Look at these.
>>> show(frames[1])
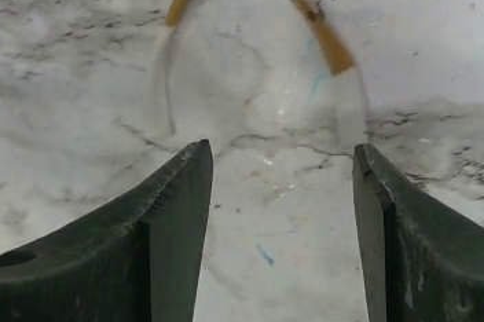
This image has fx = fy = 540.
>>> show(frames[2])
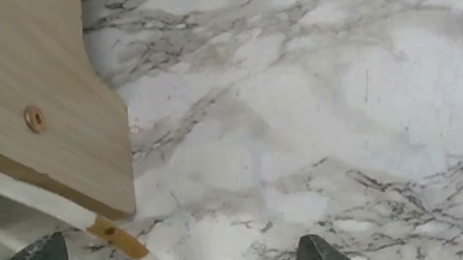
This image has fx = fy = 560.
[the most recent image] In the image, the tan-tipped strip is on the left.
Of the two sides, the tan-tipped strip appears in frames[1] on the right.
